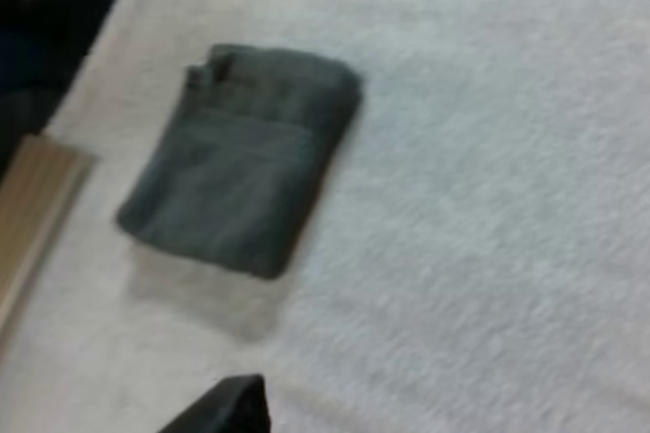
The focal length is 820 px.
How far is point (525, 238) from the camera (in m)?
0.416
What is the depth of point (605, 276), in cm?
38.9
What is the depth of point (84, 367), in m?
0.571
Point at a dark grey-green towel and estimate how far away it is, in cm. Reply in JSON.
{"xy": [227, 187], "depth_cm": 51.3}
